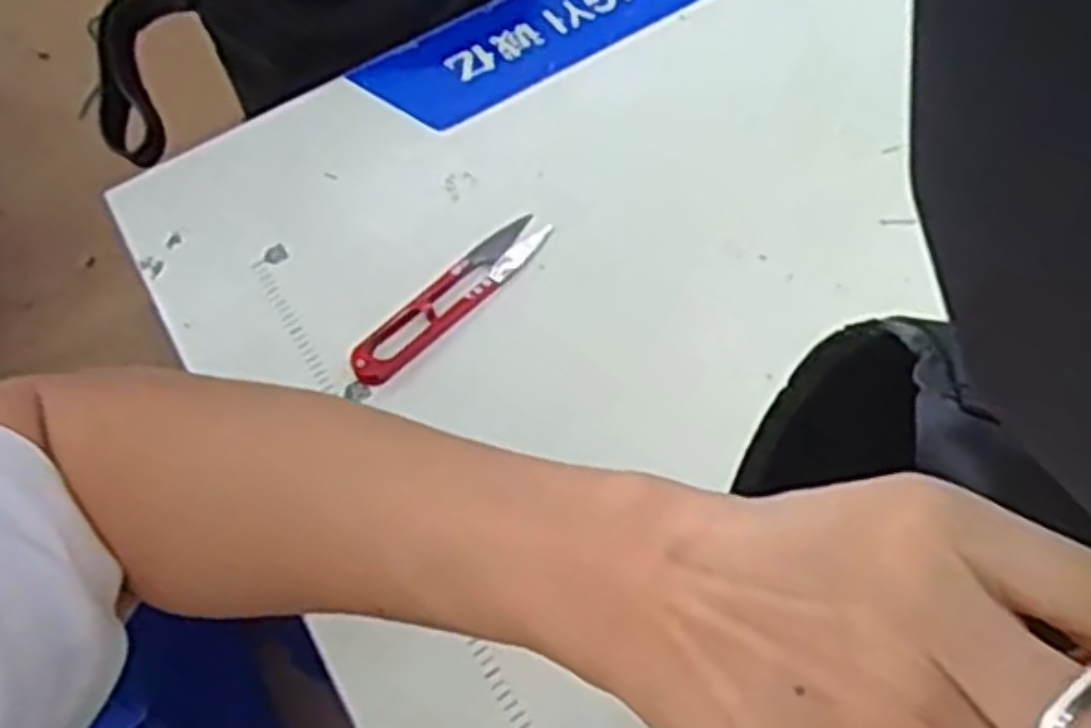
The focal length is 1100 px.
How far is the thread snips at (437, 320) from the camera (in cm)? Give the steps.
Edge pixels: (346, 396), (552, 226)
Actual span ~ 13.1 cm
Apparent span = sqrt((552 - 346)**2 + (396 - 226)**2) = 267 px
Distance = focal length * actual span / apparent span = 1100 * 13.1 / 267 = 54.0 cm
